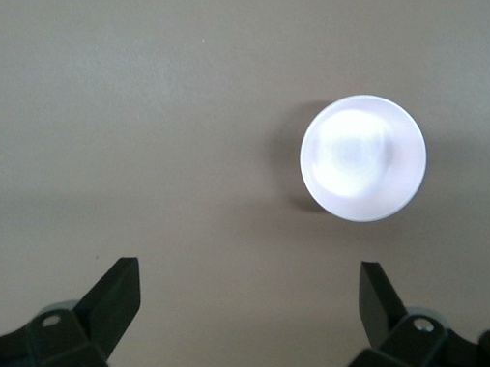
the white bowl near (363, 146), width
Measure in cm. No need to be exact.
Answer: 12 centimeters
